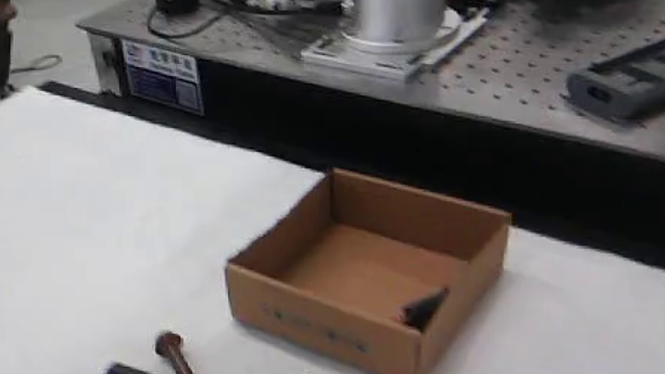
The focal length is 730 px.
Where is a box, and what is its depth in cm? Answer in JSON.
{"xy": [324, 328], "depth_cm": 47.0}
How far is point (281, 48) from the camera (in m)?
0.77
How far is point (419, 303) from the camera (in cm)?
50.0
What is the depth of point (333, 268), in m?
0.56
